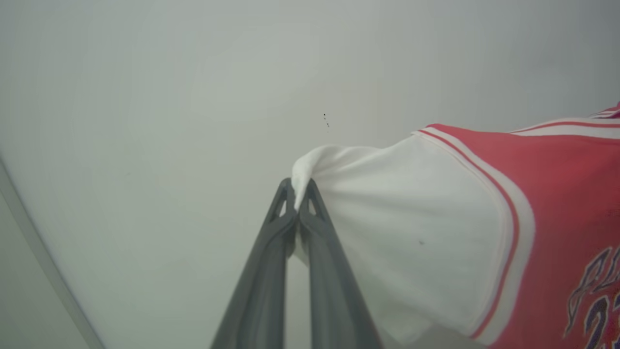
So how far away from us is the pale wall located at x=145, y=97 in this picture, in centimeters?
56 cm.
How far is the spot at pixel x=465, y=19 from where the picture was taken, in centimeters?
62 cm.
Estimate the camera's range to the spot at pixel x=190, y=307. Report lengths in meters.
0.60 m.
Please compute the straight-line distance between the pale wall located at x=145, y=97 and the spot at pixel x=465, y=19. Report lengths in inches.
34 in.
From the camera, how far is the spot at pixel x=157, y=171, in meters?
0.57 m.
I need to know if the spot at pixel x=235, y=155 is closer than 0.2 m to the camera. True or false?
False.
